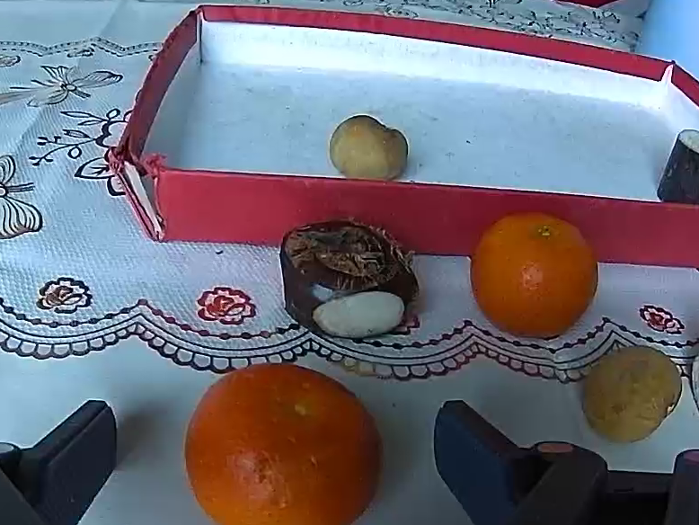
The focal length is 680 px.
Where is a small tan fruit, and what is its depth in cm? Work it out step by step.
Location: (365, 149)
Endpoints: (330, 145), (407, 149)
Size in pixels = √((407 - 330)² + (149 - 145)²) = 77 px
Physical size ≈ 3.1 cm
Distance = focal length × physical size / size in pixels = 680 × 3.1 / 77 = 27.4 cm
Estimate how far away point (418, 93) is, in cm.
36.4
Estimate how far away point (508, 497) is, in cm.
10.1
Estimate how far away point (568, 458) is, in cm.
9.4
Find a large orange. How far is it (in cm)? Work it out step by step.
Location: (280, 449)
Endpoints: (185, 454), (380, 454)
Size in pixels = 380 - 185 = 195 px
Physical size ≈ 4.2 cm
Distance = focal length × physical size / size in pixels = 680 × 4.2 / 195 = 14.6 cm
